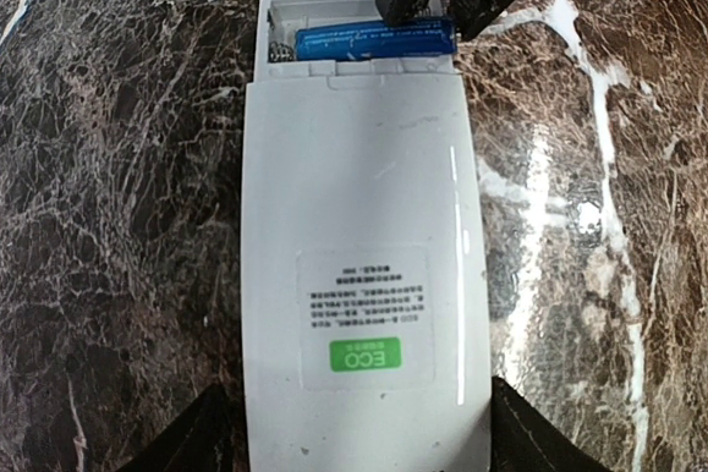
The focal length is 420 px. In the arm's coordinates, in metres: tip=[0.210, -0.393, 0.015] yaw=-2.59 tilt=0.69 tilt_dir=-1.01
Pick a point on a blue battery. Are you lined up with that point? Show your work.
Blue battery: pixel (426, 37)
Going straight down, the gripper lands at: (356, 404)
Offset right in the image ≈ 0.019 m
Offset up in the image ≈ 0.088 m
Image right, in the arm's axes = (cos(yaw), sin(yaw)) = (cos(-2.59), sin(-2.59)) = (-0.852, -0.524)
Image up, in the arm's axes = (-sin(yaw), cos(yaw)) = (0.524, -0.852)
Move = offset right · image right + offset up · image up = 0.019 · (-0.852, -0.524) + 0.088 · (0.524, -0.852) = (0.030, -0.085) m
Target = tip + move = (0.210, -0.393) + (0.030, -0.085) = (0.240, -0.478) m
Length of the move = √(0.030² + (-0.085)²) = 0.090 m
Lined up (within 0.02 m)? 0.090 ≥ 0.02, so no
